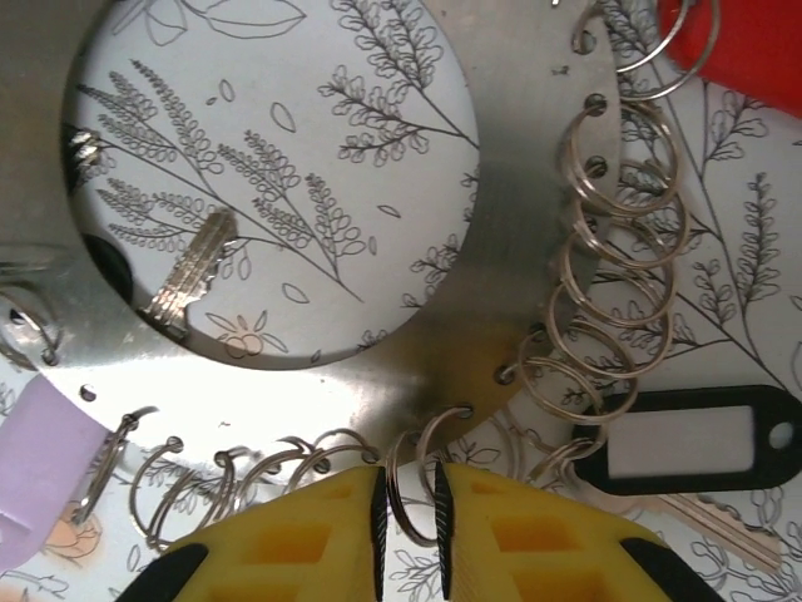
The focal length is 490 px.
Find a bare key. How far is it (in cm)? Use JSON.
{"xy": [193, 272], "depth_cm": 10.8}
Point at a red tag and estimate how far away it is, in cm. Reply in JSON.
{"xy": [756, 59], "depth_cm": 8.6}
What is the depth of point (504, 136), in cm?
9.7
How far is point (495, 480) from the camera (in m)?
0.08
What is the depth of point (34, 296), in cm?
10.7
